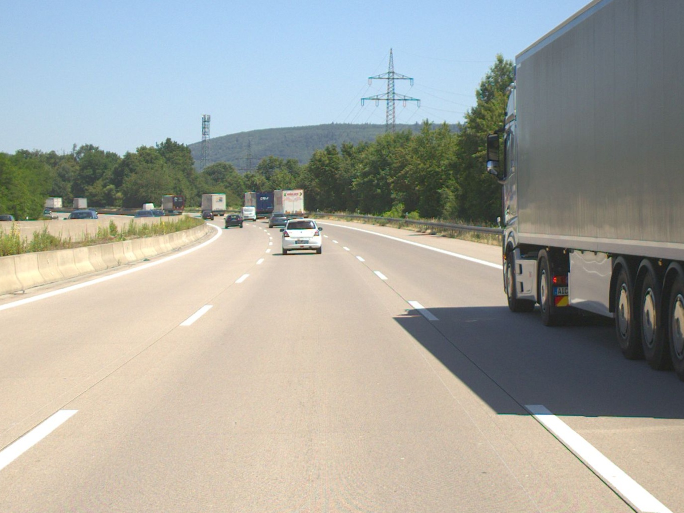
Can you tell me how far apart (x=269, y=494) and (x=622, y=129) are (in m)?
10.4

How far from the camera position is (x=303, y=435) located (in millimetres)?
11932

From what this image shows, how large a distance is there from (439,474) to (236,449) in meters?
1.84

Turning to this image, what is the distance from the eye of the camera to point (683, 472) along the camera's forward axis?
1009 centimetres

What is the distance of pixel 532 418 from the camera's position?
12.7 meters

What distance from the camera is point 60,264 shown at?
45.8 m

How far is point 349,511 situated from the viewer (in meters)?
8.73

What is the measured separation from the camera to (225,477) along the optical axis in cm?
997

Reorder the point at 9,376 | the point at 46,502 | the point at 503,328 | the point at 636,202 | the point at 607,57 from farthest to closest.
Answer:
the point at 503,328
the point at 607,57
the point at 636,202
the point at 9,376
the point at 46,502

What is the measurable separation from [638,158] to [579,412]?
528cm

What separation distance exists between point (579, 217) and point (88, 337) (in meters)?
6.51

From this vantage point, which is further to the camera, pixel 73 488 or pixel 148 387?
pixel 148 387

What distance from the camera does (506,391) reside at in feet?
48.1

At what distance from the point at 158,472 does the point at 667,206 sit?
7675 millimetres

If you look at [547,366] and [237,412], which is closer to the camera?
[237,412]

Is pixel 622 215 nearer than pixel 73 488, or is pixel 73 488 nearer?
pixel 73 488

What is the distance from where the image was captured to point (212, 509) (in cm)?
891

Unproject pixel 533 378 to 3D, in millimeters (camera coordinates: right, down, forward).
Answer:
(1752, 1110, 15696)

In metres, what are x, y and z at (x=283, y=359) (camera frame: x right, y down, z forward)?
(-0.62, 1.09, 18.21)

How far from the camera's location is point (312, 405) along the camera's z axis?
13.7 metres

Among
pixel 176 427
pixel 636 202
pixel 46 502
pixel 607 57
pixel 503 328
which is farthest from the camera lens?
pixel 503 328

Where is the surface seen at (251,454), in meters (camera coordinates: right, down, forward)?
(-0.57, 1.25, 10.91)

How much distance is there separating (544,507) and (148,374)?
838 cm
